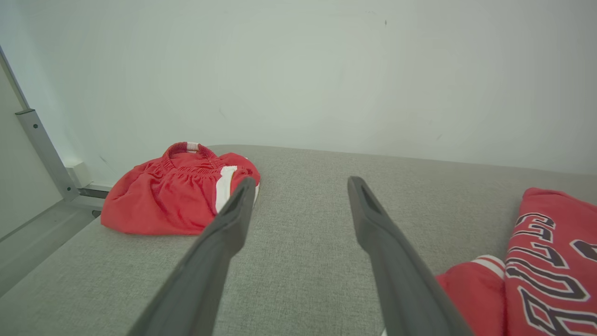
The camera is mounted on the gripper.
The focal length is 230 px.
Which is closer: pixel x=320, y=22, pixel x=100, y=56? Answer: pixel x=320, y=22
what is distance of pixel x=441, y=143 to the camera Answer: 56.7 cm
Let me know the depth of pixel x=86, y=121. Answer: 68.1 cm
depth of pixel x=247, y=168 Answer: 32.8 cm
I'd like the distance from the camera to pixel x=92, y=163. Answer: 75.5 cm
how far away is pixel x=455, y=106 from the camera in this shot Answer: 52.4 cm
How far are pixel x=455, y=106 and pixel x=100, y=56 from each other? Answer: 92.5 cm
